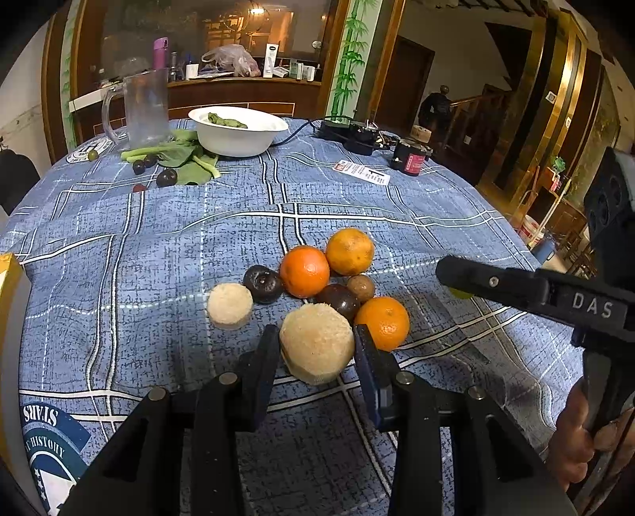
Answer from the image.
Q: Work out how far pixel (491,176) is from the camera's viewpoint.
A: About 1658 mm.
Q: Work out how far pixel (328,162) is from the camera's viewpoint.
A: About 352 mm.
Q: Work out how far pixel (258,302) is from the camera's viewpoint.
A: About 154 mm.
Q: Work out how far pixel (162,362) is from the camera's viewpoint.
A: About 115 mm.
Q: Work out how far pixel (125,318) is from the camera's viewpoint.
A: About 125 mm.
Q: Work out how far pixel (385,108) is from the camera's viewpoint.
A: About 3456 mm.
